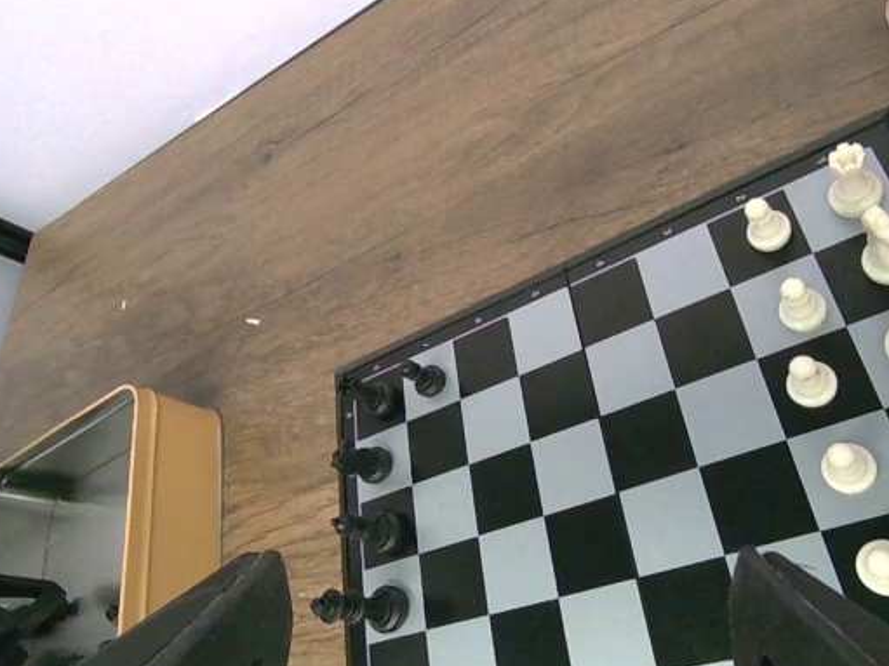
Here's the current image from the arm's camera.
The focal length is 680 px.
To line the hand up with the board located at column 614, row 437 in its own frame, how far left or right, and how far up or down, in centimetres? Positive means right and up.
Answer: [+4.2, -7.2]
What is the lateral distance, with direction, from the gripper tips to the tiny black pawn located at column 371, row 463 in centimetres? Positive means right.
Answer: -6.2
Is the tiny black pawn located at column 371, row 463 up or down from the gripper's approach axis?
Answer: down
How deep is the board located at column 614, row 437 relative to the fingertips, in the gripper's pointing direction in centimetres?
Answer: 15.5
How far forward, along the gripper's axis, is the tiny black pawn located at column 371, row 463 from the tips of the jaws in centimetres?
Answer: 18.9
